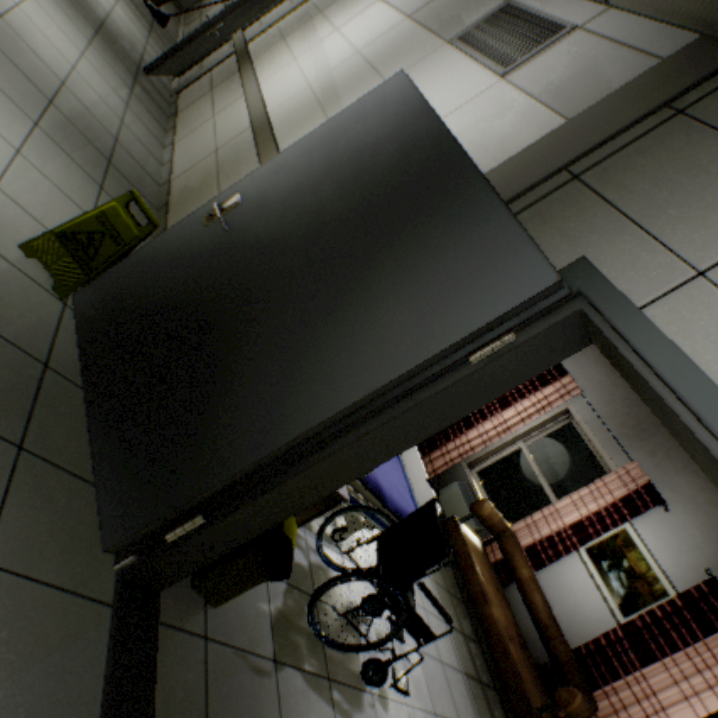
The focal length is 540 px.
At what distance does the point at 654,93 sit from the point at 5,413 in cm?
299

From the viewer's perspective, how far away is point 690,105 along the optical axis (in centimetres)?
216

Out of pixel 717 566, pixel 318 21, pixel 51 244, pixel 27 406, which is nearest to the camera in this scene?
pixel 27 406

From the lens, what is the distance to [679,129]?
2.11 m

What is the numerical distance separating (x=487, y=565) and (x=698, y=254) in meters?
5.07

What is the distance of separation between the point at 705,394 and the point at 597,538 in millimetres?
5262

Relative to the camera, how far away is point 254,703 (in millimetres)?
2461

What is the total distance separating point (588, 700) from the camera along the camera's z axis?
14.8 ft

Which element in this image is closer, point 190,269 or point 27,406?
point 27,406

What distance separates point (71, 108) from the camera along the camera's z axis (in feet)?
14.5

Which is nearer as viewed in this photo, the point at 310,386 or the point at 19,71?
the point at 310,386

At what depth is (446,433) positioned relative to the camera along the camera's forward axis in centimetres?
785

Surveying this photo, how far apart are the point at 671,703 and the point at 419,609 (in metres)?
2.51

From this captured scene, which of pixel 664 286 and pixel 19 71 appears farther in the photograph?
pixel 19 71

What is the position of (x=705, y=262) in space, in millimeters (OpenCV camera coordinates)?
(1132, -312, 1667)

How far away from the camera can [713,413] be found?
1344mm

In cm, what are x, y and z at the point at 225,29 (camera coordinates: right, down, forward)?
(-161, -408, 712)

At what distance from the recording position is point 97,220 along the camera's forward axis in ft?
9.54

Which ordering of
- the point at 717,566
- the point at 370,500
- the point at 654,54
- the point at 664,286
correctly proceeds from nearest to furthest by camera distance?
the point at 664,286
the point at 654,54
the point at 370,500
the point at 717,566

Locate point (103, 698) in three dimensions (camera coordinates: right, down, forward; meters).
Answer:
(-0.85, 1.16, 1.88)

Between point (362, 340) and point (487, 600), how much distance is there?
13.6ft

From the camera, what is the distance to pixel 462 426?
7.80m

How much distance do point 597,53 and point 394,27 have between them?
95.1 inches
